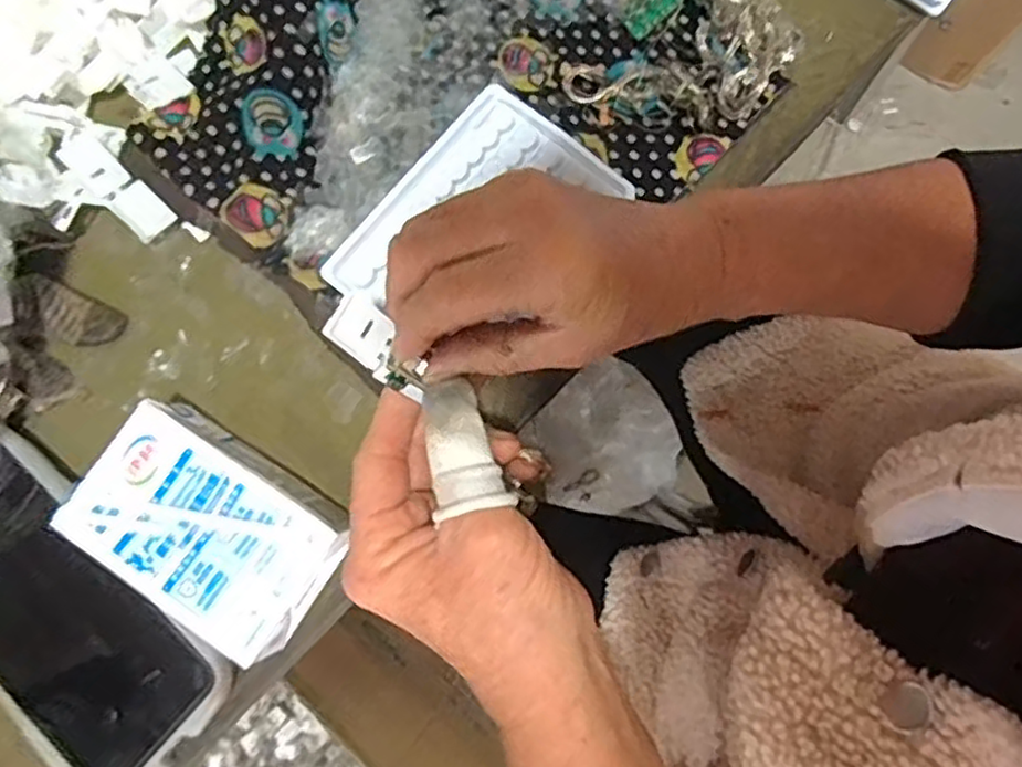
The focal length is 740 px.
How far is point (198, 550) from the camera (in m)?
0.316
